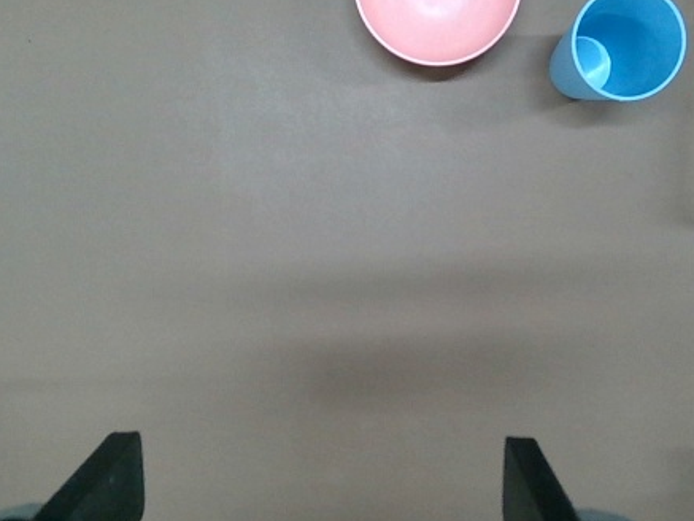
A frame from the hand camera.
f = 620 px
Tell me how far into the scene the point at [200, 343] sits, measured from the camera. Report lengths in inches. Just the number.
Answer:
22.7
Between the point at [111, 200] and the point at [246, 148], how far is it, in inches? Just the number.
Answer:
5.2
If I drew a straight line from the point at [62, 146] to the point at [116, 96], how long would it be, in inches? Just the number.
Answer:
2.7
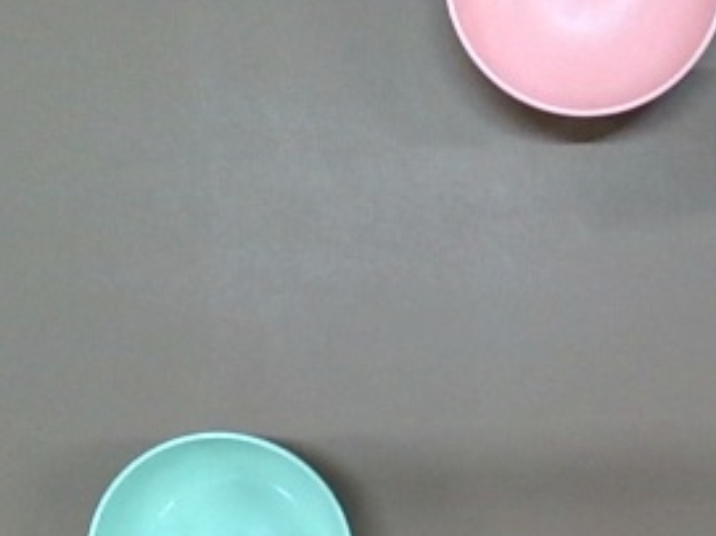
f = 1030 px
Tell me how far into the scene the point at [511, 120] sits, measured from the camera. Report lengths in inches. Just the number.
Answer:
21.8
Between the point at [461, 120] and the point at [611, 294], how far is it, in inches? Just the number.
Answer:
4.8
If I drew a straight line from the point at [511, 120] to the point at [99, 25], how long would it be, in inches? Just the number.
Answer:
8.8
